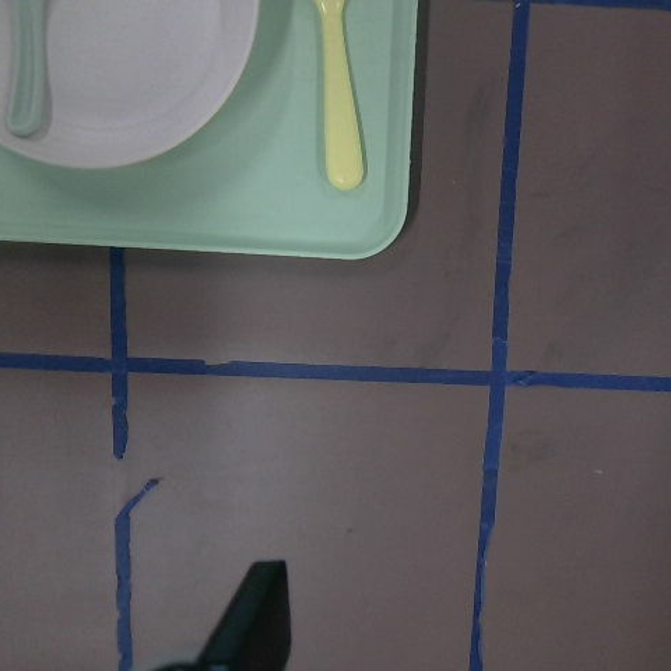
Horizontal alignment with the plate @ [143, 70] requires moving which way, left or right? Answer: left
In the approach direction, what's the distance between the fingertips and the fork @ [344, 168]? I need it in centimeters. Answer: 25.0 cm
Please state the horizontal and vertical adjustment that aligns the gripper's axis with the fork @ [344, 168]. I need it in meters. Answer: left: 0.068 m and up: 0.136 m
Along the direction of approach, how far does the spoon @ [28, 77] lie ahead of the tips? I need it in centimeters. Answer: 24.2 cm
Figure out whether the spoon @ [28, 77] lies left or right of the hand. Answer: left
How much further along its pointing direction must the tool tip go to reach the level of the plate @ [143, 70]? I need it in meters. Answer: 0.245 m
